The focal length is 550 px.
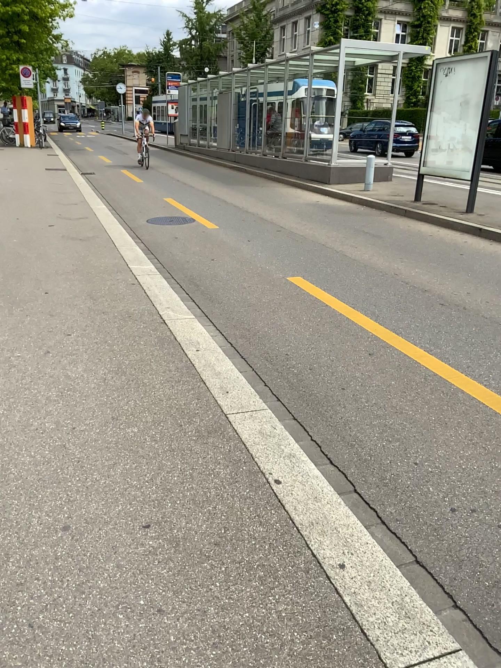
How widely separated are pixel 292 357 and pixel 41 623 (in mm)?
2450

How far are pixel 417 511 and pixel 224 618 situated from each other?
1.02 metres

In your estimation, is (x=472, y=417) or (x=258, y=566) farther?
(x=472, y=417)

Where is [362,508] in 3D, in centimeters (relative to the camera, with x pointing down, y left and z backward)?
(74, -47, -232)

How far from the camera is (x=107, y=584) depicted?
175cm

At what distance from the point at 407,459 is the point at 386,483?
229mm

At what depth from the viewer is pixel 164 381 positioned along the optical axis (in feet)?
10.3

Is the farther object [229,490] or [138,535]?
[229,490]

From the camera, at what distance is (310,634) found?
63.9 inches

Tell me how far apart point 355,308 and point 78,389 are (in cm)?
260

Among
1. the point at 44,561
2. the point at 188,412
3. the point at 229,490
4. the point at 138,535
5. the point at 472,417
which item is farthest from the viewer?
the point at 472,417

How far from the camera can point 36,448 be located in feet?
7.97

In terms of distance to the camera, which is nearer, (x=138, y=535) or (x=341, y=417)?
(x=138, y=535)

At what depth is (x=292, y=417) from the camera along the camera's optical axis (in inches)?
119

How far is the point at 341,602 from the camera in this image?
174cm

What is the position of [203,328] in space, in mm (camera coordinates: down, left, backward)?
(-24, 356, -4109)

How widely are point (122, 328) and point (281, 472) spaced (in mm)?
1920

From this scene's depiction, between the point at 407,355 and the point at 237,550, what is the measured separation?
7.50 ft

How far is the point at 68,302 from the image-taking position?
432cm

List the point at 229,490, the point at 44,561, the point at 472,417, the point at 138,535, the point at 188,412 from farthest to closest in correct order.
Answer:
the point at 472,417 > the point at 188,412 > the point at 229,490 > the point at 138,535 > the point at 44,561

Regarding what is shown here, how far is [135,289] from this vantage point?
478 cm

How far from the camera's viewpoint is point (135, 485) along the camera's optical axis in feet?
7.30

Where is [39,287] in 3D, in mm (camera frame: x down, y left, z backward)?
(-376, 1773, -4629)
